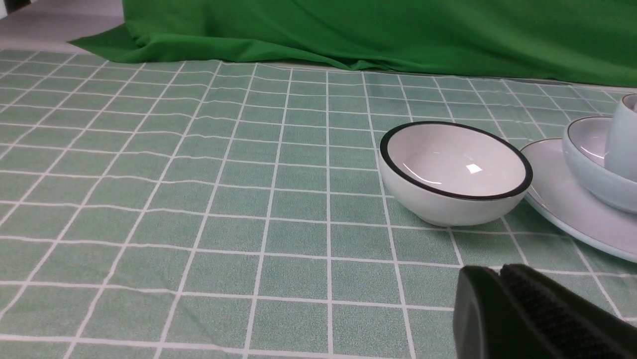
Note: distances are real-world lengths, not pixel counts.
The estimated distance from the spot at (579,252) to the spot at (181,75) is 463 millimeters.
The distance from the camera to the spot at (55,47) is 605 millimeters.
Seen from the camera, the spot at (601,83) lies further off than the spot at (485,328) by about 544 millimeters.
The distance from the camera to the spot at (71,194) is 351 millimeters.
